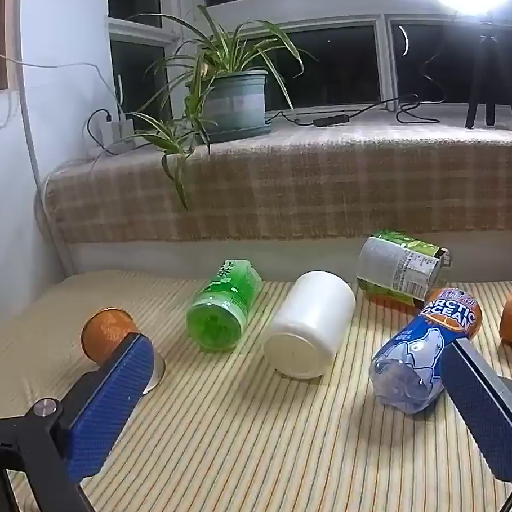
If you cut the photo vertically between the white jar and the blue bottle near (405, 375), would the blue bottle near (405, 375) be on the left-hand piece?
A: no
B: yes
Answer:
A
Should someone behind the camera, looking the same way, grab the blue bottle near (405, 375) with their left or right hand if they want to reach across their body?
A: right
B: left
Answer:
B
